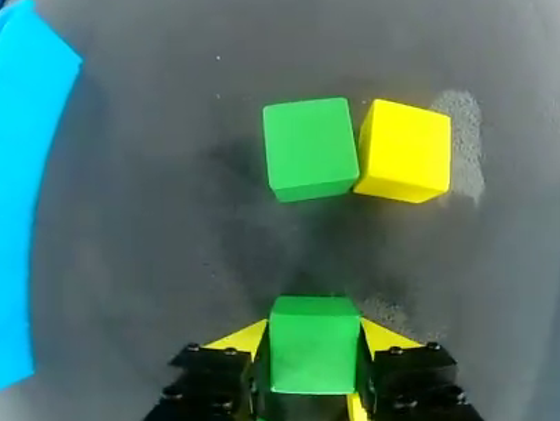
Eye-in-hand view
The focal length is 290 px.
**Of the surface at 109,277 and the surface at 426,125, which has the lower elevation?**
The surface at 109,277

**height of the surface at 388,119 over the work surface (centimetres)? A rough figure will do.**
Approx. 3 cm

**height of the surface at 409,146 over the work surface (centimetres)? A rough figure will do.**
Approx. 3 cm

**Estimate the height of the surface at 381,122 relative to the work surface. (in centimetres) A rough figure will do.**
Approx. 3 cm

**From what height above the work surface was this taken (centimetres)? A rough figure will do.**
Approx. 11 cm

